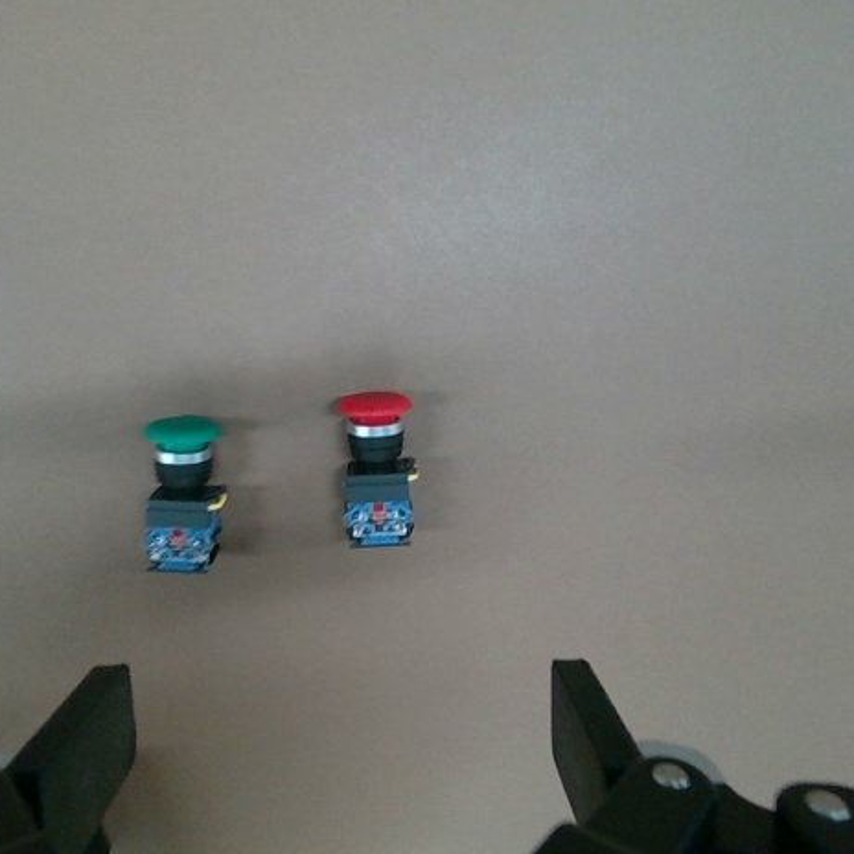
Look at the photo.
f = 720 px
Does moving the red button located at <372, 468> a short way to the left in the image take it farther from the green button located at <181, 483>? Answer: no
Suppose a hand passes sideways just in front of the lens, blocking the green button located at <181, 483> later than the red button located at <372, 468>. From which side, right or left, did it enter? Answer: right
